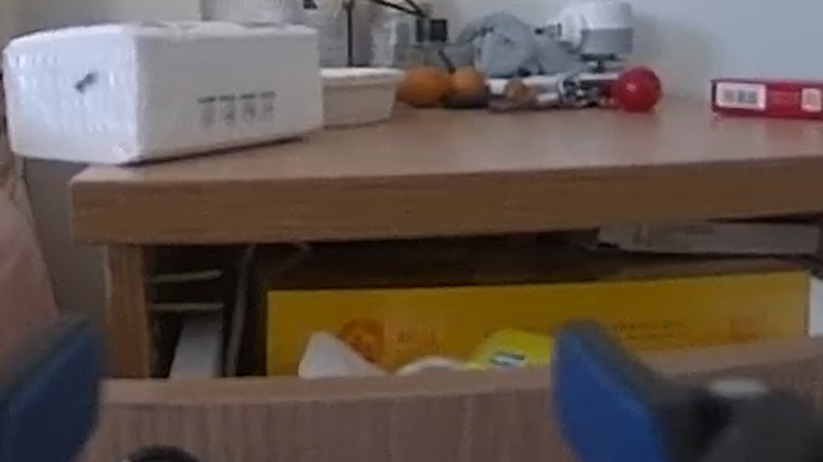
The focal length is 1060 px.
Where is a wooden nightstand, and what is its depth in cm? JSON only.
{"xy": [428, 169], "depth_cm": 41.8}
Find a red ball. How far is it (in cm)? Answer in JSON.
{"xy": [633, 87], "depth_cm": 66.1}
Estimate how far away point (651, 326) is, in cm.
47.6
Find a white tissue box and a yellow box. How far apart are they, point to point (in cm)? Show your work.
White tissue box: pixel (88, 93), depth ≈ 45.3 cm
Yellow box: pixel (397, 324), depth ≈ 45.4 cm
Difference in the image plane ≈ 16.9 cm
Depth difference = 45.4 - 45.3 = 0.1 cm
Straight-line distance = √(difference in the image plane² + depth difference²) = √(16.9² + 0.1²) = 16.9 cm
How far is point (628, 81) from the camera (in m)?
0.663
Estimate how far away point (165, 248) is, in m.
0.461
